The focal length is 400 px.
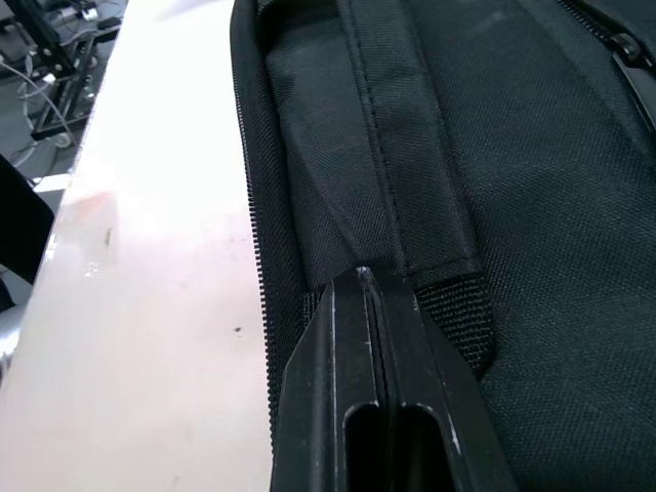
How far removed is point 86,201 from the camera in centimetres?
18.8

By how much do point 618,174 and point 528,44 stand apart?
55mm

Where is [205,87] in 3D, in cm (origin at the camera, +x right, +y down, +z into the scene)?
(-6.9, -8.9, 23.0)

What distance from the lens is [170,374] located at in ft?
0.40

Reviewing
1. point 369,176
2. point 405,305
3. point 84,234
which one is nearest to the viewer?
point 405,305

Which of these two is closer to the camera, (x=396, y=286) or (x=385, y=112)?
(x=396, y=286)

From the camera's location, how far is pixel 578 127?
109 millimetres

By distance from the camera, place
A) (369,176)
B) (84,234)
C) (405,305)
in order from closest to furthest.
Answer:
(405,305) < (369,176) < (84,234)

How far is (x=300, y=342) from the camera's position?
2.70 inches

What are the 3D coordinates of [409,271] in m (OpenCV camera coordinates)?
(0.019, 0.006, 0.094)

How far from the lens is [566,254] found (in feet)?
0.31

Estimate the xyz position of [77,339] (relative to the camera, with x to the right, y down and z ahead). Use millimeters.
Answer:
(-86, 33, 139)

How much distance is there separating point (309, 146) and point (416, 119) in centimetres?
3.2

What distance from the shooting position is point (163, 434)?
11.2cm

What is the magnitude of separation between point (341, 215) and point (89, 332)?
100mm

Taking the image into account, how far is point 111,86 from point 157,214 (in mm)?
139

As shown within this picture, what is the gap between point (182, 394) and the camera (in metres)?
0.12

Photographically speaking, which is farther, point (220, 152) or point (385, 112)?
point (220, 152)

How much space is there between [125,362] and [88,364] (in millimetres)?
14

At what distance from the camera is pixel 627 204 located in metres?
0.10

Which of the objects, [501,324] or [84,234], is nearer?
[501,324]

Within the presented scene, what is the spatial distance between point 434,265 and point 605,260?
3.9 centimetres

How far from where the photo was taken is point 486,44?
0.13 meters
